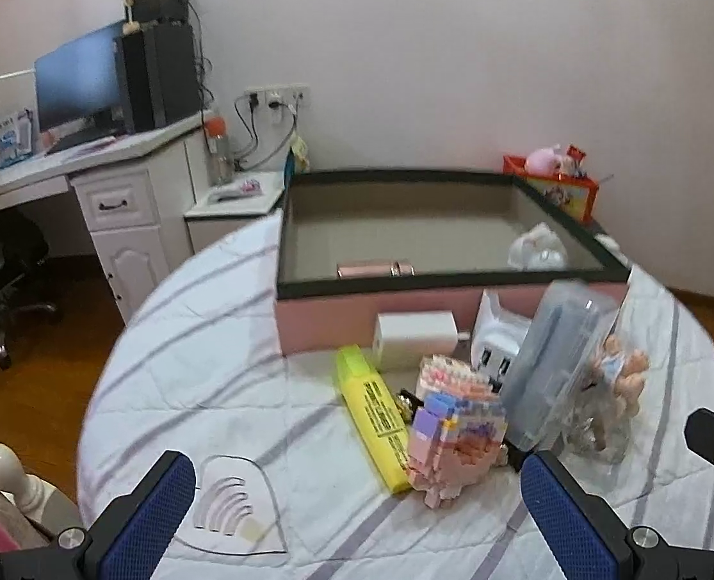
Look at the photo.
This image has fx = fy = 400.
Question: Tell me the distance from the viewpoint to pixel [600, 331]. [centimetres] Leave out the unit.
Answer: 16.8

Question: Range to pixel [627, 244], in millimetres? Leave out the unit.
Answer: 1503

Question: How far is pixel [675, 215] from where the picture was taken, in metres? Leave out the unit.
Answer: 1.385

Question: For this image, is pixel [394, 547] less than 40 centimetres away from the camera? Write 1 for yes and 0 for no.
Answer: 1

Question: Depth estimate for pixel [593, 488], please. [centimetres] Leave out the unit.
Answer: 17.3

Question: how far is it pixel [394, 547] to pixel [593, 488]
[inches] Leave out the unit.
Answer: 4.7

